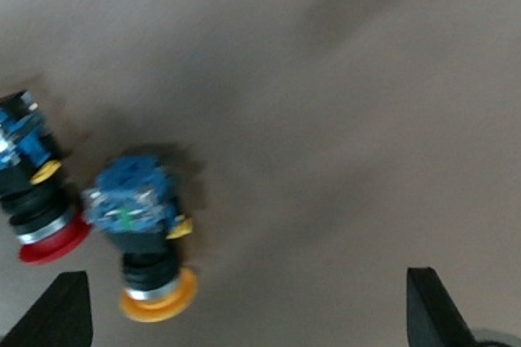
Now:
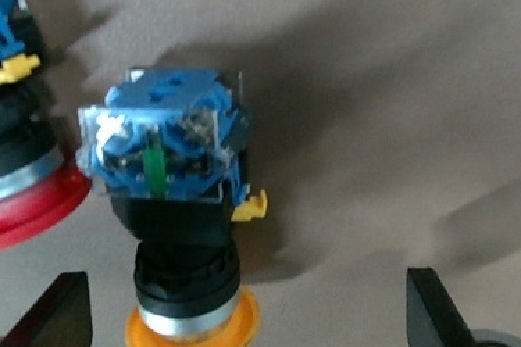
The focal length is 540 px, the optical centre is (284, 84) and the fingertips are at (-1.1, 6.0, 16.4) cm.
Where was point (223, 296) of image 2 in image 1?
[169, 277]
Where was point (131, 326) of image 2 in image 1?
[120, 297]
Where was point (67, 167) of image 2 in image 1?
[79, 215]
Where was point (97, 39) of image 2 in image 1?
[89, 144]
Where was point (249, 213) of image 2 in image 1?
[180, 232]
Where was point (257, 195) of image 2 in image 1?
[186, 221]
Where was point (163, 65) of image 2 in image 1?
[127, 154]
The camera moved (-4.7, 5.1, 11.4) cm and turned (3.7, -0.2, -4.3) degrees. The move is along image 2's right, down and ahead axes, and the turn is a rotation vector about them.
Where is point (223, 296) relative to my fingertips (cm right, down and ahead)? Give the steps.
Same point in image 1: (169, 277)
Lens distortion: small
Without the rotation = (169, 277) rotated by (-3.7, 0.2, 4.3) degrees = (152, 308)
Disparity in x = 152 - 223 = -71 px
Pixels from centre = 152 - 284 = -132 px
Depth = (focal length × move right - pixels from centre × move ahead) / disparity = (540 × (-4.7) - (-132) × 11.4) / (-71) = (-2538 - (-1504.8)) / (-71) = -1033.2 / (-71) = 14.6 cm
Right of the camera = (x - centre x) × depth / focal length = (223 - 284) × 14.6 / 540 = -1.6 cm
Down from the camera = (y - centre y) × depth / focal length = (296 - 84) × 14.6 / 540 = 5.7 cm
From the fingertips = (right, down, depth) - fingertips = (-1.6, 5.7, 14.6) - (-1.1, 6.0, 16.4) = (-0.5, -0.3, -1.8) cm
Between the fingers? yes
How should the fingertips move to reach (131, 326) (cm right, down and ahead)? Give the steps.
Same point in image 1: (120, 297)
Lens distortion: small, but there's too little parallax to triangulate reliably
Depth by eye ≈ 15.0 cm
Right of the camera = (x - centre x) × depth / focal length = (131 - 284) × 15.0 / 540 = -4.2 cm
Down from the camera = (y - centre y) × depth / focal length = (326 - 84) × 15.0 / 540 = 6.7 cm
From the fingertips = (right, down, depth) - fingertips = (-4.2, 6.7, 15.0) - (-1.1, 6.0, 16.4) = (-3.1, 0.7, -1.4) cm
Between the fingers? maybe
